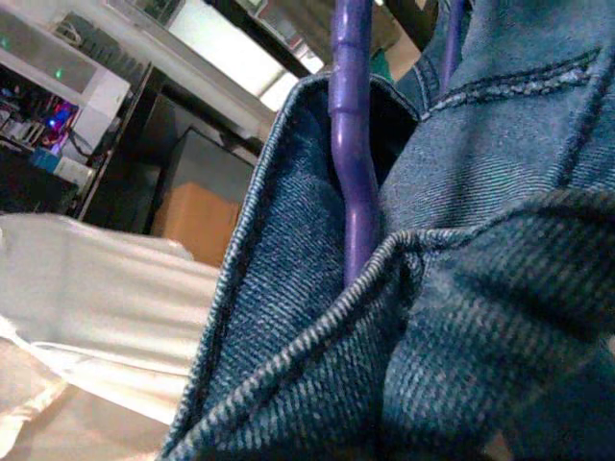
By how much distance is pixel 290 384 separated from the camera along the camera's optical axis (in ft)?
0.204

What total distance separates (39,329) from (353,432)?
40.0 centimetres

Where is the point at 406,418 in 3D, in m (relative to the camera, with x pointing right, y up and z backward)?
(0.016, -0.031, -0.063)

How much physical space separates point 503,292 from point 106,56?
4.885 feet

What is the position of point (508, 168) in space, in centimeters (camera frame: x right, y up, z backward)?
(3.9, 1.2, -7.7)

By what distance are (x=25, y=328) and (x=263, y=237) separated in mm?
393

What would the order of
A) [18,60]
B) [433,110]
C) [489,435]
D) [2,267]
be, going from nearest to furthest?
[489,435], [433,110], [2,267], [18,60]

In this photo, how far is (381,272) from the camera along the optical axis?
0.209 feet

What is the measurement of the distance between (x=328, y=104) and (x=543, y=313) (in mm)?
55

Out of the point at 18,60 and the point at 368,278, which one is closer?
the point at 368,278

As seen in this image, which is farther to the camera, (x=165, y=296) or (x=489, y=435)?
(x=165, y=296)

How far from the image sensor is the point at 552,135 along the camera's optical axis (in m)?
0.074

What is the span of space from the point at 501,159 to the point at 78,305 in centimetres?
43.4

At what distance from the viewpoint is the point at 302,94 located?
0.080 m

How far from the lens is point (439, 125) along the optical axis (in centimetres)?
9.0

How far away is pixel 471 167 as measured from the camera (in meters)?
0.081

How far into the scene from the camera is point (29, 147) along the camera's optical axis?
1253 mm

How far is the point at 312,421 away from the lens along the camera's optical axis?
0.062 metres

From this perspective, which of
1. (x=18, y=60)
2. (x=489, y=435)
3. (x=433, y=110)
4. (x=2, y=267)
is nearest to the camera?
(x=489, y=435)

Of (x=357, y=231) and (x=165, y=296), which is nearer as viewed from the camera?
(x=357, y=231)

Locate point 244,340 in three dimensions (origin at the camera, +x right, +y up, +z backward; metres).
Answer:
(-0.011, -0.018, -0.064)

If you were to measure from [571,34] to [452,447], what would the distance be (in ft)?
0.277

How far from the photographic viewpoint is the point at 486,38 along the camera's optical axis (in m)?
0.096
